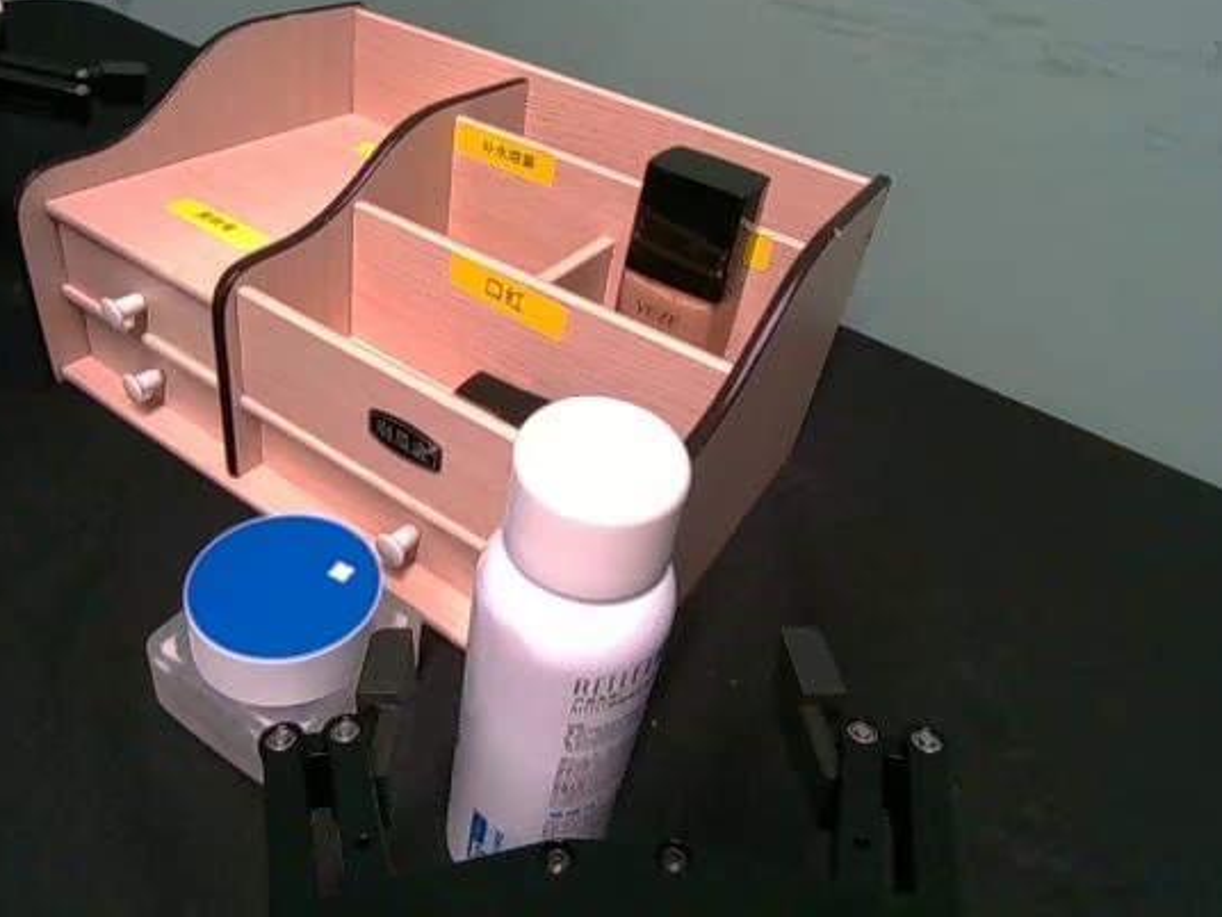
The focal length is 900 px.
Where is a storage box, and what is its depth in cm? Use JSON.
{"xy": [370, 211], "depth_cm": 33.5}
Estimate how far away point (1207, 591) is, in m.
0.376
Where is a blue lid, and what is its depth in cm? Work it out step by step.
Location: (279, 587)
Endpoints: (185, 587), (381, 587)
Apparent size = 381 - 185 = 196 px
True size ≈ 5.3 cm
Distance from the camera = focal length × true size / apparent size = 900 × 5.3 / 196 = 24.3 cm
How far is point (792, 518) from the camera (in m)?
0.381
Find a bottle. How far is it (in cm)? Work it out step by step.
Location: (573, 575)
Endpoints: (470, 620), (662, 645)
Apparent size = √((662 - 470)² + (645 - 620)²) = 194 px
True size ≈ 4.0 cm
Distance from the camera = focal length × true size / apparent size = 900 × 4.0 / 194 = 18.6 cm
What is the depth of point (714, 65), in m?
0.524
